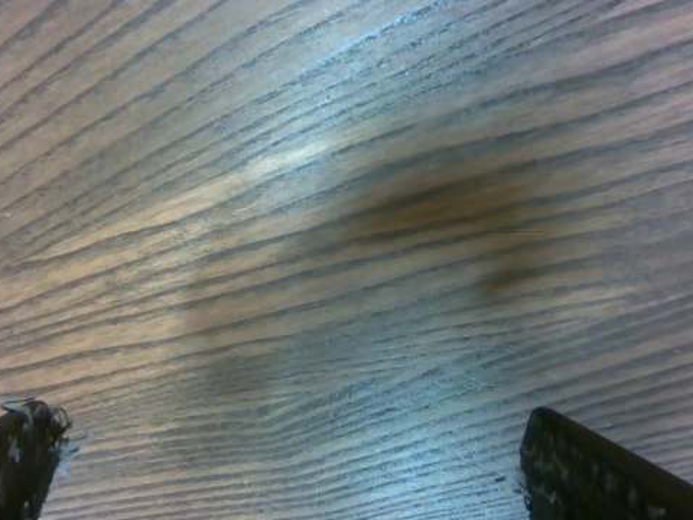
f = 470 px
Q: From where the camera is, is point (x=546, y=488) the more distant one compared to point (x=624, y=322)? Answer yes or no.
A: No.
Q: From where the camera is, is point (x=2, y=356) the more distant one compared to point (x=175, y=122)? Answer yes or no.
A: Yes.
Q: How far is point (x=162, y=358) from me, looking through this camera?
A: Around 15.2 centimetres.
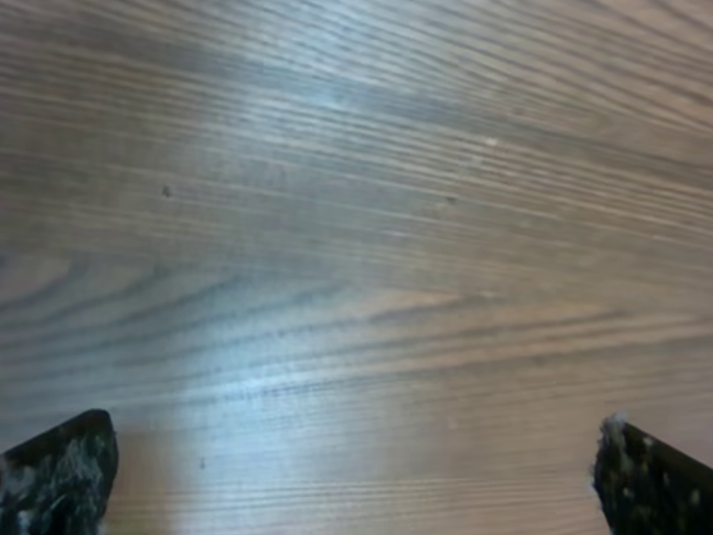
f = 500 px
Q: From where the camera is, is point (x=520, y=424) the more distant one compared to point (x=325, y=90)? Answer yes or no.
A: Yes.
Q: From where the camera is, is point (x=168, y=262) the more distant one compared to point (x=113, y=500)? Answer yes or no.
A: No.
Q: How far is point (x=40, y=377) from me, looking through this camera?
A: Around 21.6 centimetres.
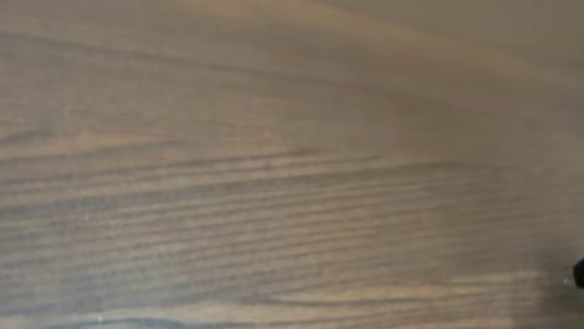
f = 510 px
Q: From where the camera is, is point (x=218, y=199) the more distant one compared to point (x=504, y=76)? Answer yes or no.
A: No.
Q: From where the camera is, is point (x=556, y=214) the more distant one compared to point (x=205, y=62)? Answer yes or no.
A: Yes.
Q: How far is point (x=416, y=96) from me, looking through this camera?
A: Around 53.9 centimetres.
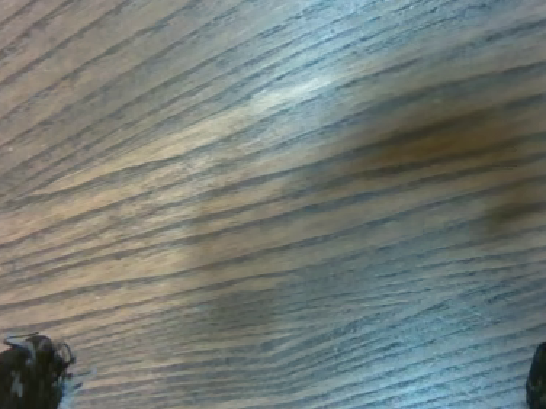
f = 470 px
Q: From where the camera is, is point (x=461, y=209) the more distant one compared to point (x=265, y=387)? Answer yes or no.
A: No.
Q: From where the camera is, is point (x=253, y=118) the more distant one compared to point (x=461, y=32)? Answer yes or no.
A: Yes.
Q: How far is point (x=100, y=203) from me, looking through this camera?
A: Around 15.9 centimetres.
